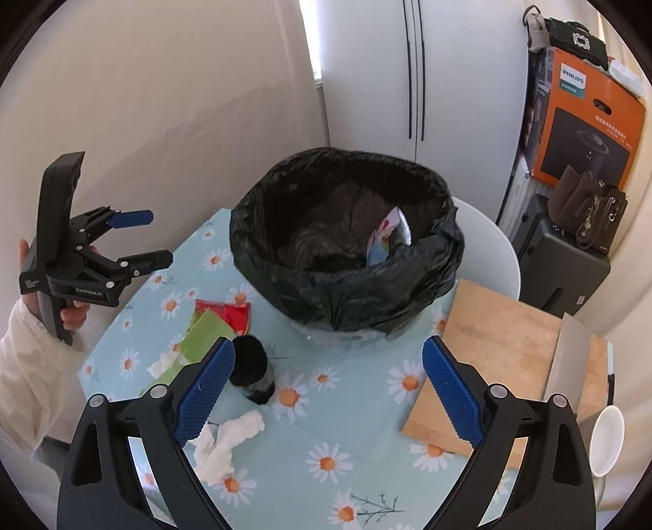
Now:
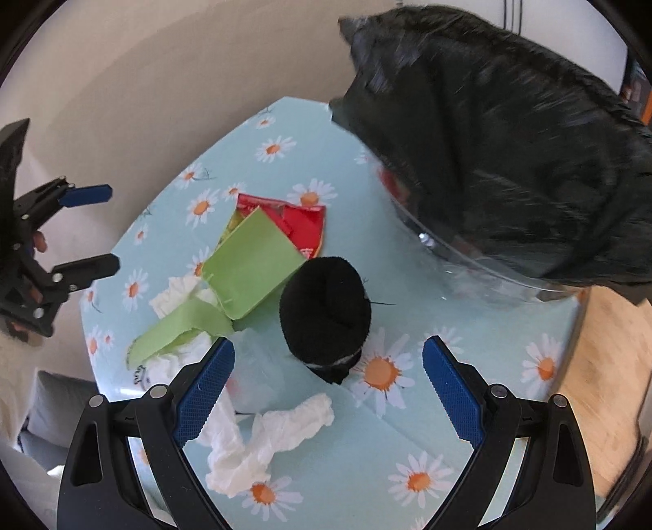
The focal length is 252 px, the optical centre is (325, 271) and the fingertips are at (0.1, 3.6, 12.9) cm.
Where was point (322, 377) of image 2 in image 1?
[255, 401]
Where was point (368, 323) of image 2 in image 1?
[278, 370]
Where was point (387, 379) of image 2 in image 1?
[293, 400]
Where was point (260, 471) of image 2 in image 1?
[226, 463]
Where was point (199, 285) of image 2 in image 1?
[179, 357]
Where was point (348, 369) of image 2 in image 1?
[269, 396]
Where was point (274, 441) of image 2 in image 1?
[229, 436]
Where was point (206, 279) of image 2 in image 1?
[182, 353]
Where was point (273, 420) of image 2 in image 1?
[228, 424]
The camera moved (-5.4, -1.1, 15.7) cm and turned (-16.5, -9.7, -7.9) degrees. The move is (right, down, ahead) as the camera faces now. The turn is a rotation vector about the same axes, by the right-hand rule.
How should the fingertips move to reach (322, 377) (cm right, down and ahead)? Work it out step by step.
Match in image 1: (255, 401)
Lens distortion: too large to triangulate
Depth by eye ~ 18.6 cm
Right of the camera ~ -0.2 cm
Down from the camera ~ 8.4 cm
Offset = (right, down, depth) - fingertips = (-0.2, 8.4, 18.6) - (0.1, 3.6, 12.9) = (-0.3, 4.8, 5.7) cm
Would the fingertips close on that exact spot? no
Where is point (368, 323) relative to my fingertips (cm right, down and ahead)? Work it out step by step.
Match in image 1: (278, 370)
Lens distortion: too large to triangulate
Depth by eye ~ 14.3 cm
Right of the camera ~ 2.5 cm
Down from the camera ~ 3.1 cm
Offset = (right, down, depth) - fingertips = (2.5, 3.1, 14.3) - (0.1, 3.6, 12.9) = (2.4, -0.5, 1.4) cm
Would the fingertips close on that exact spot? maybe
